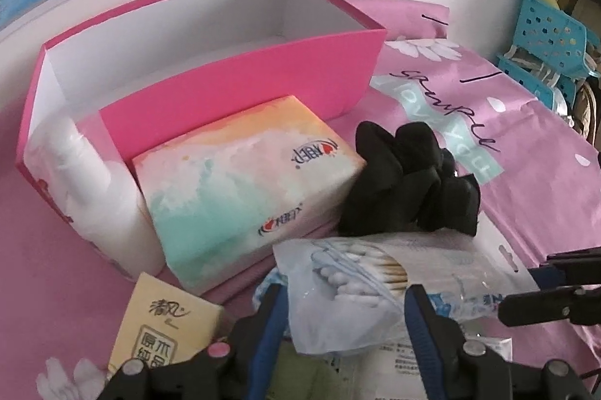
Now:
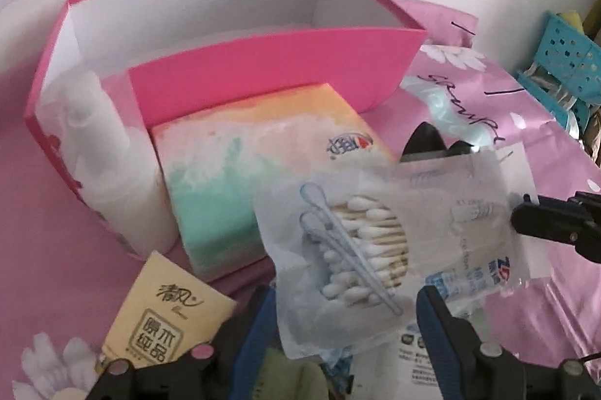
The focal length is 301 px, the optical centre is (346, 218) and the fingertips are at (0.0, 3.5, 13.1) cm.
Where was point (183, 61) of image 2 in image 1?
[151, 95]
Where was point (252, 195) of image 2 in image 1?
[226, 212]
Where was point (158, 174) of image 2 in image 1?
[140, 201]
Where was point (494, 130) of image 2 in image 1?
[470, 118]
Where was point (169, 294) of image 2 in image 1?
[160, 308]
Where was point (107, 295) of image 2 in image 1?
[107, 316]
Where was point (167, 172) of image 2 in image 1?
[148, 198]
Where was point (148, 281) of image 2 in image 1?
[141, 300]
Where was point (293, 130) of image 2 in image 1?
[260, 145]
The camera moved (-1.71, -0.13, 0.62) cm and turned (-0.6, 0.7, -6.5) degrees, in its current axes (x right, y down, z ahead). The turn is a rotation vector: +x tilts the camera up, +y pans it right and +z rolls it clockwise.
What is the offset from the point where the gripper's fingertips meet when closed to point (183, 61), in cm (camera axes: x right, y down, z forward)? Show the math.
Match in image 1: (151, 95)
Lens distortion: too large to triangulate
Depth by eye ≈ 12.0 cm
Right of the camera ≈ -8.2 cm
Down from the camera ≈ -7.9 cm
Offset = (right, down, depth) - fingertips = (-8.2, -7.9, 12.0) - (0.0, 3.5, 13.1) = (-8.2, -11.4, -1.1) cm
Between the fingers? no
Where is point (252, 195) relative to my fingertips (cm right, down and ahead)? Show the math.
Match in image 1: (226, 212)
Lens distortion: too large to triangulate
Depth by eye ≈ 13.1 cm
Right of the camera = (x - centre x) · depth / focal length = (252 - 346) · 13.1 / 301 = -4.1 cm
Down from the camera = (y - centre y) · depth / focal length = (195 - 218) · 13.1 / 301 = -1.0 cm
Offset = (right, down, depth) - fingertips = (-4.1, -1.0, 13.1) - (0.0, 3.5, 13.1) = (-4.1, -4.5, 0.0) cm
Between the fingers? no
